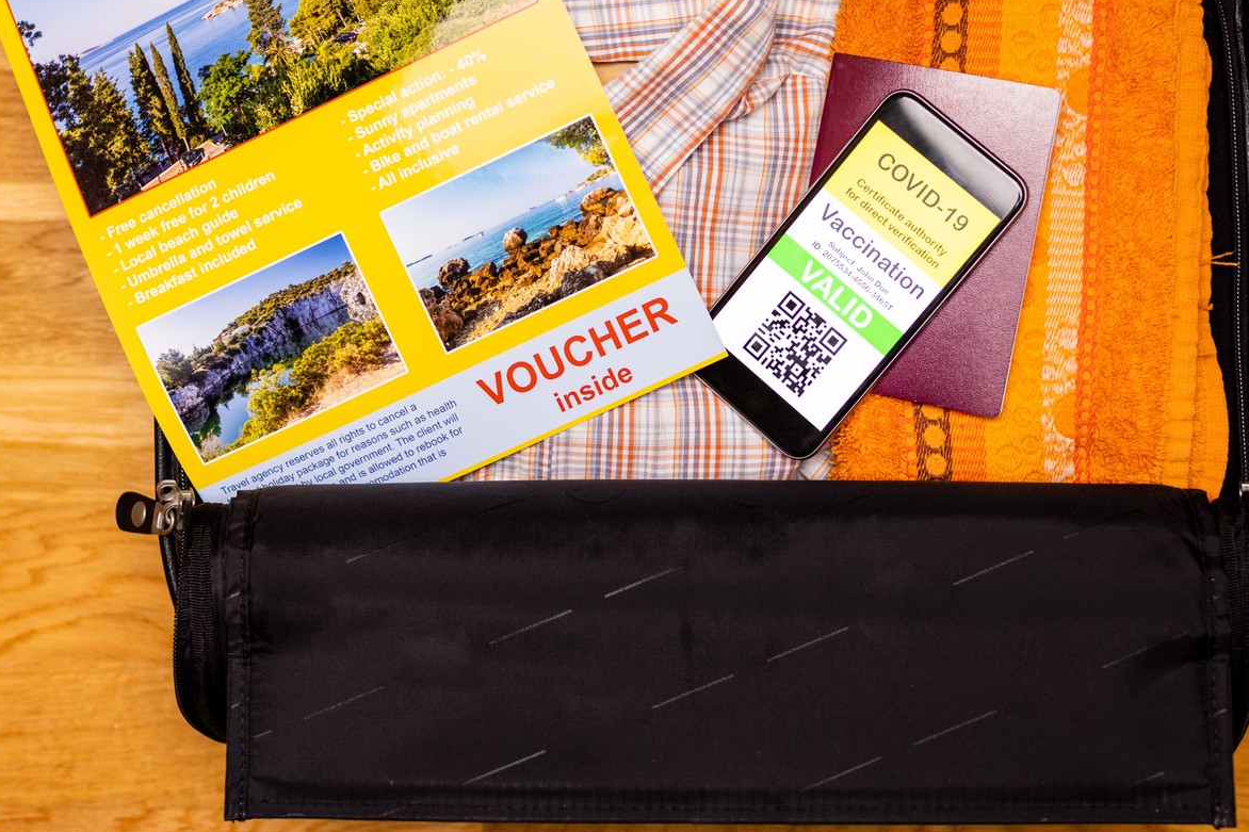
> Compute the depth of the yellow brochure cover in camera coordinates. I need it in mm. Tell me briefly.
Relative to the camera, the yellow brochure cover sits at a depth of 526 millimeters.
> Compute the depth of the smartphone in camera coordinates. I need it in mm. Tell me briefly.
Relative to the camera, the smartphone sits at a depth of 518 millimeters.
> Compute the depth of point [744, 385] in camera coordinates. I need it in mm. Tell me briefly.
Relative to the camera, point [744, 385] sits at a depth of 529 millimeters.
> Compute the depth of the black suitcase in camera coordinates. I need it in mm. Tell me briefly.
Relative to the camera, the black suitcase sits at a depth of 478 millimeters.
